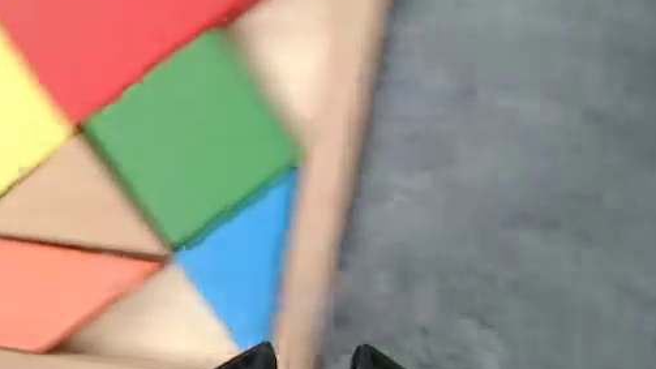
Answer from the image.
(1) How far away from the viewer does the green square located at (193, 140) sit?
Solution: 14.7 cm.
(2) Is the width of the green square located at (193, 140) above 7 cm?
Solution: No.
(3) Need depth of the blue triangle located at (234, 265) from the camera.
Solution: 15.0 cm.
